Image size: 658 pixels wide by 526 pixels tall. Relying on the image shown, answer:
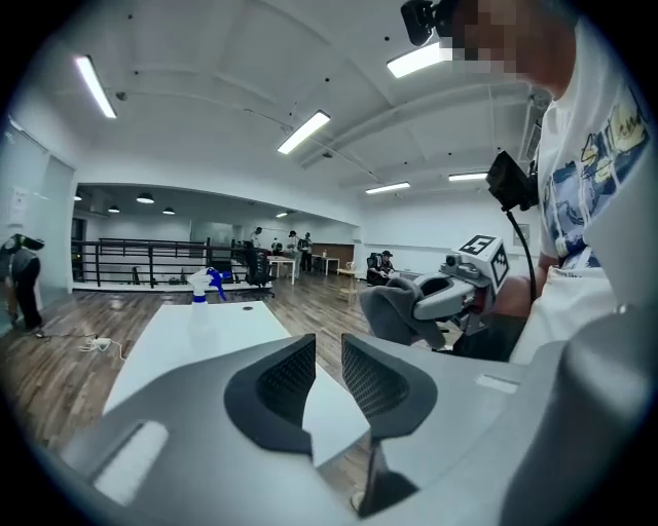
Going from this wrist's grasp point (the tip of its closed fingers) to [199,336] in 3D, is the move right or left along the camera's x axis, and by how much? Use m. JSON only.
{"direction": "left", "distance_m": 0.511}

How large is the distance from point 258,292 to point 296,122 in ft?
11.550

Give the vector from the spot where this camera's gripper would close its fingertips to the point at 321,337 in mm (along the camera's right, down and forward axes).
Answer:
(-90, 915, 1713)

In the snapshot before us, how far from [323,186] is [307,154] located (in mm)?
1130

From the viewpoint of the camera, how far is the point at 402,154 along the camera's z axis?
110.85 inches

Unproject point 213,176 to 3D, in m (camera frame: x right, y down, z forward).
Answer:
(-2.325, -1.715, 2.505)

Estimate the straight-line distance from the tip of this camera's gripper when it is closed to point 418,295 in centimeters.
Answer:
12.8

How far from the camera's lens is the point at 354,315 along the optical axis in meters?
2.545

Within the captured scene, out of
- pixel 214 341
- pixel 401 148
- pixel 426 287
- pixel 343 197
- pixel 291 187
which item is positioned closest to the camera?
pixel 426 287

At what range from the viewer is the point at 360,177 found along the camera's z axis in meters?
4.141

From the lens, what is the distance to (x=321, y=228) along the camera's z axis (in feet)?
19.234

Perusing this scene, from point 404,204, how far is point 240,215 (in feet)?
20.085

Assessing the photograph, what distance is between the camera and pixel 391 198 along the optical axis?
457.9cm

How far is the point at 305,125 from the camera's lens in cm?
170.6

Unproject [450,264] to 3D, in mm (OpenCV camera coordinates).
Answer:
(211, 7, 226)

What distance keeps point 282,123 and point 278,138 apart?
4.076 ft

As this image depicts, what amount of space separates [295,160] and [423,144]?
302.6cm

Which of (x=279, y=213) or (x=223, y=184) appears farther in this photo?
(x=279, y=213)

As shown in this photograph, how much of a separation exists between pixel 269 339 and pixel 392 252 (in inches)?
188.61

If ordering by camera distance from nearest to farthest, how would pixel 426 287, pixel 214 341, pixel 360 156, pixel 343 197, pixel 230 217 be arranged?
pixel 426 287 → pixel 214 341 → pixel 360 156 → pixel 343 197 → pixel 230 217

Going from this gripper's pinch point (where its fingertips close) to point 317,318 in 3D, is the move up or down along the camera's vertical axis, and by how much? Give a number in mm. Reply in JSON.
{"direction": "down", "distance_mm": 864}

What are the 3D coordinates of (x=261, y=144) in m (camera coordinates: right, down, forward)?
(-1.536, -2.703, 2.954)

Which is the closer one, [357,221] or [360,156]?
[360,156]

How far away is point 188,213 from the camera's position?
15.698 ft

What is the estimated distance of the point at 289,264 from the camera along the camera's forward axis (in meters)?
5.239

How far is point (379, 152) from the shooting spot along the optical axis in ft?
9.592

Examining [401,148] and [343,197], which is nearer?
[401,148]
